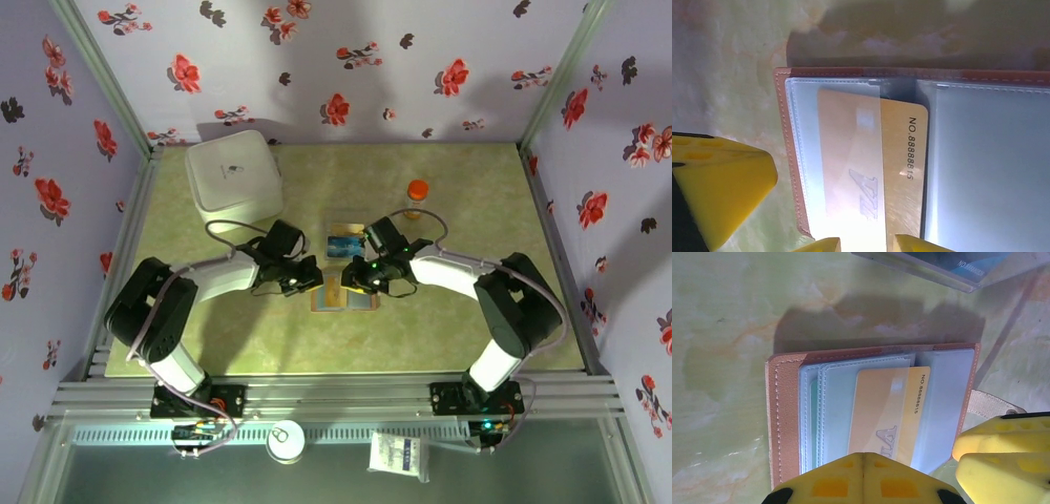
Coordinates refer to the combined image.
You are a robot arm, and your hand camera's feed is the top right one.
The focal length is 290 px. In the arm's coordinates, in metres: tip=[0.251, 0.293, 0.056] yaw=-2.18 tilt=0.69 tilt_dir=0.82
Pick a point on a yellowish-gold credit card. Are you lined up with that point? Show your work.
Yellowish-gold credit card: at (875, 173)
Spot straight below the gripper: (914, 208)
Offset right in the picture ≈ -0.019 m
Offset up in the picture ≈ 0.010 m
Picture right, in the arm's axes = (cos(yaw), sin(yaw)) = (cos(-2.18), sin(-2.18)) = (-0.572, -0.820)
Picture up, in the arm's axes = (-sin(yaw), cos(yaw)) = (0.820, -0.572)
Move = offset right · picture right + offset up · picture up = -0.019 · (-0.572, -0.820) + 0.010 · (0.820, -0.572) = (0.019, 0.010) m
New position = tip + move = (0.251, 0.293) + (0.019, 0.010) = (0.270, 0.303) m
Length of the move = √(0.019² + 0.010²) = 0.021 m
Lined up (within 0.02 m)? 0.021 ≥ 0.02, so no
